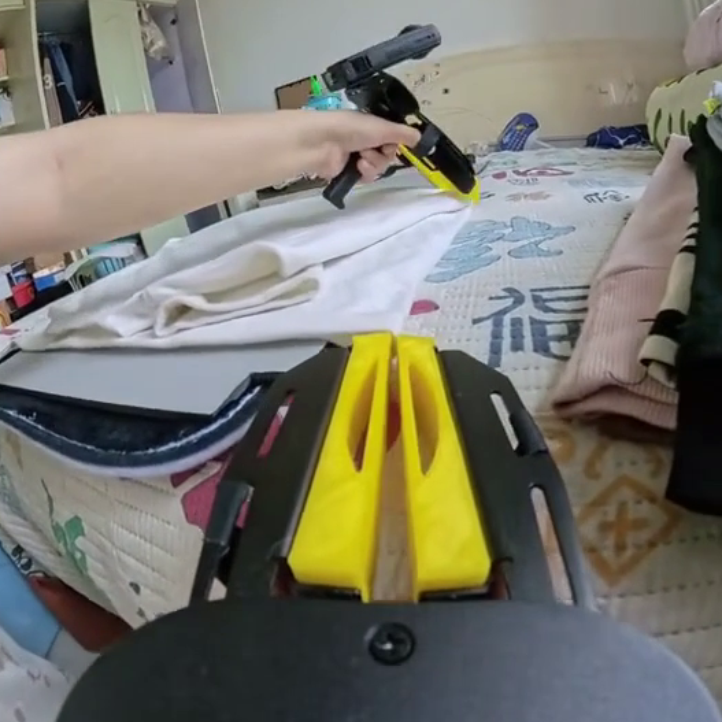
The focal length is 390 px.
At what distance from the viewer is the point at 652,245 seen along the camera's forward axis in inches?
6.06

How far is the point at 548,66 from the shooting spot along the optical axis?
1.48 meters

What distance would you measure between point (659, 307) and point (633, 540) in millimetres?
83

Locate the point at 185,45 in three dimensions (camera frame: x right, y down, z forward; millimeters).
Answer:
(-1338, -2245, 2115)

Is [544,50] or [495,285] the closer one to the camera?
[495,285]

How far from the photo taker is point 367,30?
1744 mm

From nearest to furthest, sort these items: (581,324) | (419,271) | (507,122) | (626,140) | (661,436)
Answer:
(661,436) < (581,324) < (419,271) < (626,140) < (507,122)

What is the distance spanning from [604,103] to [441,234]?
1999 mm

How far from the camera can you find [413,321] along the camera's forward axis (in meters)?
0.22

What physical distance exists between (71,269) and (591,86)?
2.80 metres

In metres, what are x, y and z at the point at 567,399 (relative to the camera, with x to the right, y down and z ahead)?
(0.067, 0.013, 0.115)

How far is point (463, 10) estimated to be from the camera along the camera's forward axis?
58.96 inches

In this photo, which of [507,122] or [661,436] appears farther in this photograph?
[507,122]

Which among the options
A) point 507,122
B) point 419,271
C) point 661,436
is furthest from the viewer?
point 507,122

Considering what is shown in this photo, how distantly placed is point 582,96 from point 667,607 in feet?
7.38

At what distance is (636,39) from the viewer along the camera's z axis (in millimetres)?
1215

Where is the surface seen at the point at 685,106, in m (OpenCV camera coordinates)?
(0.698, -0.556, 0.541)

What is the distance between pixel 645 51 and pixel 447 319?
2300 mm

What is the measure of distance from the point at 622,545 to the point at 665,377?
0.168 ft

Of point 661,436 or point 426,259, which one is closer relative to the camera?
point 661,436

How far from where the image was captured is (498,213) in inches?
14.98

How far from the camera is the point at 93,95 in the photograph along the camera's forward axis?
1787 millimetres

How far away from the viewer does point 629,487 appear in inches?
3.76
